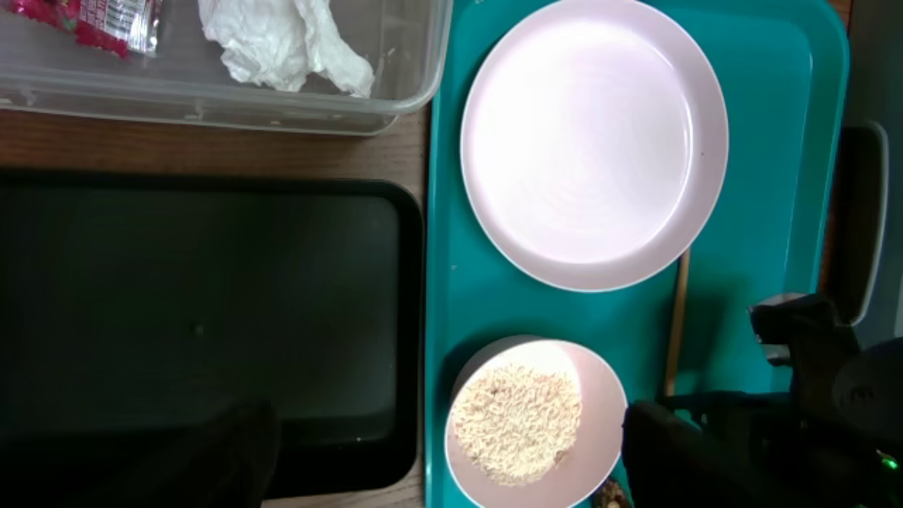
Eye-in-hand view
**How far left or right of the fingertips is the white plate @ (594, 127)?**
95 mm to the right.

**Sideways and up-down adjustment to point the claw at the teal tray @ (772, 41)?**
232 mm to the right; 67 mm up.

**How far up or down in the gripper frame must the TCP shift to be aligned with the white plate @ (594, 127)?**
14 mm up.

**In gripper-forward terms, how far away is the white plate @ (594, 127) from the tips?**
244 mm.

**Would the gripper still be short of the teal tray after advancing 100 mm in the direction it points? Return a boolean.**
True

